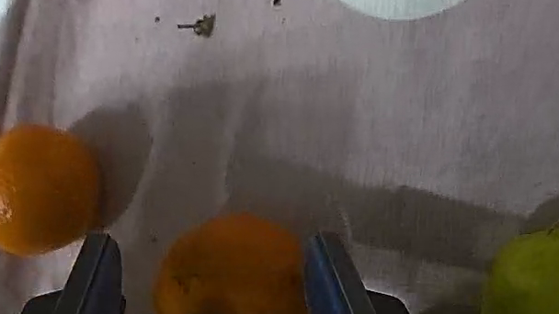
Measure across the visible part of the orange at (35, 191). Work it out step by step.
True span ≈ 4.3 cm
Endpoints: (35, 125), (35, 254)
Span in the image = 254 - 125 = 129 px
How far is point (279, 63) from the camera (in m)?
0.175
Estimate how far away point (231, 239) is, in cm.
12.8
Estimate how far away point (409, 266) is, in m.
0.132
